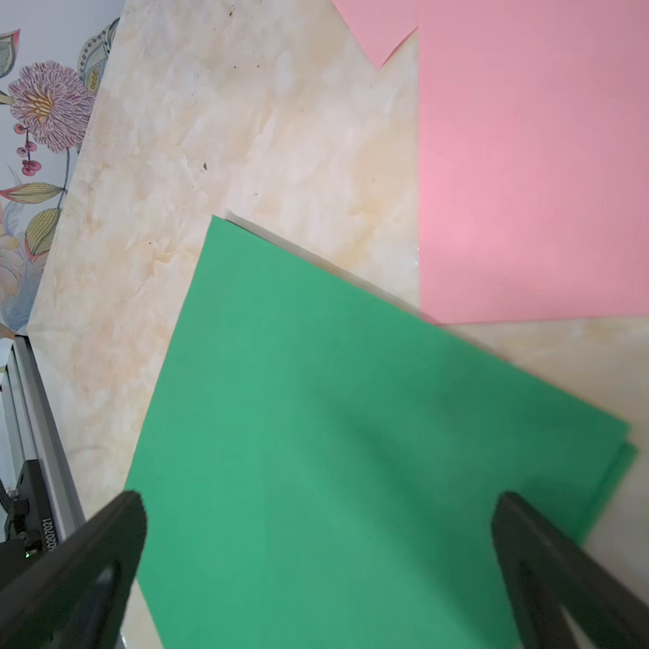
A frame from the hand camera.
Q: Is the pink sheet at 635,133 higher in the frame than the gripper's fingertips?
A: yes
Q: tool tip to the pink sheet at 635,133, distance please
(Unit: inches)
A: 4.8in
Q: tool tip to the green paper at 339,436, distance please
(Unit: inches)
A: 1.4in
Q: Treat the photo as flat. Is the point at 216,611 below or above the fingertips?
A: below
